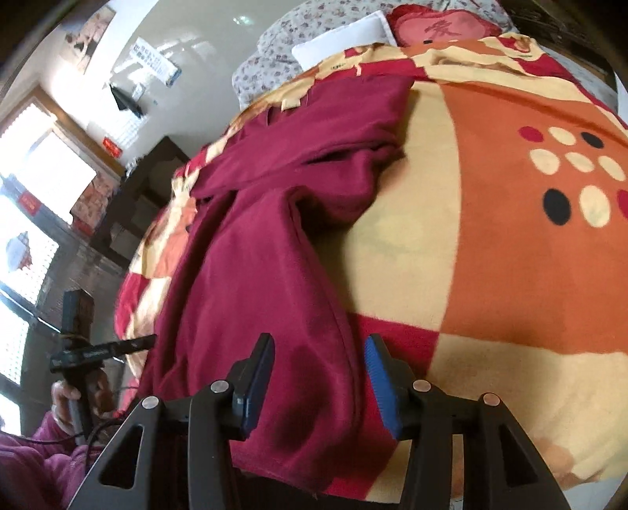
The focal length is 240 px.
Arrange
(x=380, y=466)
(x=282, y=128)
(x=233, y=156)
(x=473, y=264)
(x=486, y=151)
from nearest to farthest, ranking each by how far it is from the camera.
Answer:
(x=380, y=466)
(x=473, y=264)
(x=486, y=151)
(x=282, y=128)
(x=233, y=156)

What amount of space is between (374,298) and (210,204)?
292 mm

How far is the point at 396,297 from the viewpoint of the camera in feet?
0.457

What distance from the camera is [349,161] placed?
205mm

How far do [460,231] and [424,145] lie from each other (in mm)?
110

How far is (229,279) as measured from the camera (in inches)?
7.71

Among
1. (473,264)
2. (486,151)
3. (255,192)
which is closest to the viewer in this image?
(473,264)

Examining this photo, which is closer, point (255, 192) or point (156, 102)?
point (255, 192)

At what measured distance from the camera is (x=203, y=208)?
1.251 feet

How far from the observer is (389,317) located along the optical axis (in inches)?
5.33

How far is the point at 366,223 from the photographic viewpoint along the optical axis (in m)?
0.179

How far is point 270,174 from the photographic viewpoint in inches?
10.79

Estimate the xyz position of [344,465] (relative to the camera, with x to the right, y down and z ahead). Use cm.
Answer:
(1.6, 10.7, 10.7)

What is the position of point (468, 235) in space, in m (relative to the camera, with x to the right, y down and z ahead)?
(0.104, -0.029, 0.139)

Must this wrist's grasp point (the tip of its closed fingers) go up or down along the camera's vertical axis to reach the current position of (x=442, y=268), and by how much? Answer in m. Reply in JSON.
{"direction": "up", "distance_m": 0.043}

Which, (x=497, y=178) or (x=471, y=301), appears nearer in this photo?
(x=471, y=301)

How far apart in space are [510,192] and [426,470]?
0.195 meters

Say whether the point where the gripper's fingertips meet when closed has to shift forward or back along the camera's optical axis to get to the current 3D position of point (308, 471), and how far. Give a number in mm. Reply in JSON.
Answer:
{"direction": "back", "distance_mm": 30}

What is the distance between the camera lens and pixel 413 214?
164mm

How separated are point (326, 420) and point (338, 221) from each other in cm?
13.9

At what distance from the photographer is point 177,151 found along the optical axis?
1570 mm

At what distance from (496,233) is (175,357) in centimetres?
31.6

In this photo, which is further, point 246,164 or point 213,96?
point 213,96

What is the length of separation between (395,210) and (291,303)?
0.105 m

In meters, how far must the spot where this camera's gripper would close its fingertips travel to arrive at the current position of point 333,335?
0.010

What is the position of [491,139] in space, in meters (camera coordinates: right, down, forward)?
(0.171, -0.135, 0.160)

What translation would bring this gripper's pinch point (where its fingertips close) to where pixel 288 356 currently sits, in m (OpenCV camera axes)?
(-0.017, 0.010, 0.009)
